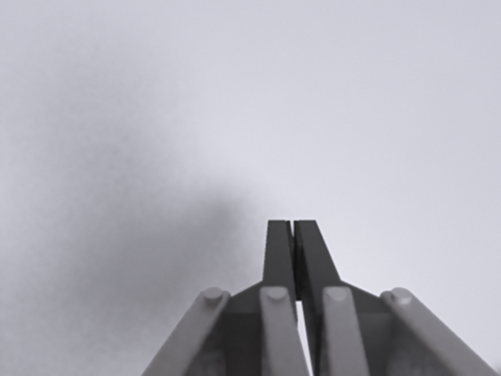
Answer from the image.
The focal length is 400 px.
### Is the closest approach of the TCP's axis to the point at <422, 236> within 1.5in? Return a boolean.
false

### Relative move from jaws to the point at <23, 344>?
left by 5.5in, down by 3.4in, forward by 1.7in

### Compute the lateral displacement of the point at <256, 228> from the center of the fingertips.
left by 0.5in

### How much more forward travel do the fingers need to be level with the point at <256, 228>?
3.2in

